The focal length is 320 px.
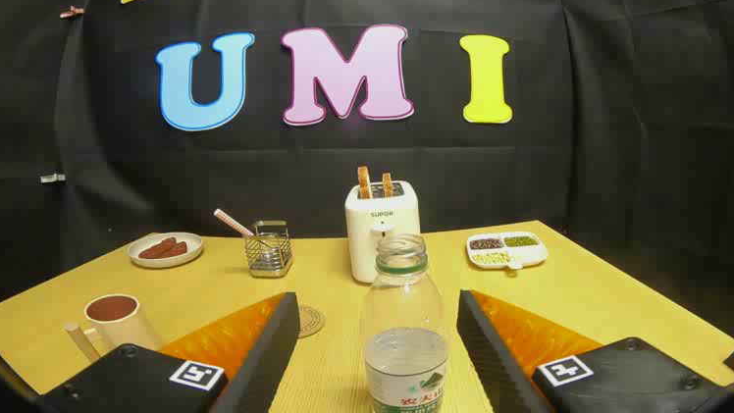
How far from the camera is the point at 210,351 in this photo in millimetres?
95

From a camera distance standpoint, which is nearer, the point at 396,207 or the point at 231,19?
the point at 396,207

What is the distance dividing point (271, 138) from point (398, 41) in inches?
17.70

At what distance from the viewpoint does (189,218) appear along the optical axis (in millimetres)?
868

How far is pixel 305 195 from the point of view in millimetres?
839

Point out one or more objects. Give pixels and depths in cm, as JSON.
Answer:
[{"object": "table", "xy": [629, 301], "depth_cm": 33.3}, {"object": "bottle", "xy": [404, 335], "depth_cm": 17.4}]

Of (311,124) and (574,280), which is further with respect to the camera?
(311,124)

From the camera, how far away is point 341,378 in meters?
0.303

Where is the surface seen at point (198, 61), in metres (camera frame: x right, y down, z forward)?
(-0.494, -0.457, 0.742)

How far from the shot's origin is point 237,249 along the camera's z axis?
705 millimetres

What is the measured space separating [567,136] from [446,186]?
0.432 metres

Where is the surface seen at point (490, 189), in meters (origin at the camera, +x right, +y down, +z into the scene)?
(0.342, -0.047, 0.849)

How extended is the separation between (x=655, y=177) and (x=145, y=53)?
159.4 centimetres

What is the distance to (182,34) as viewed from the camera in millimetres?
718

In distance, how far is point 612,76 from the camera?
2.203 feet

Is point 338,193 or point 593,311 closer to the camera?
point 593,311

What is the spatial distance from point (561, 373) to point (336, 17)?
91.6 cm

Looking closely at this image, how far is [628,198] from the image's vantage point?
2.344 feet
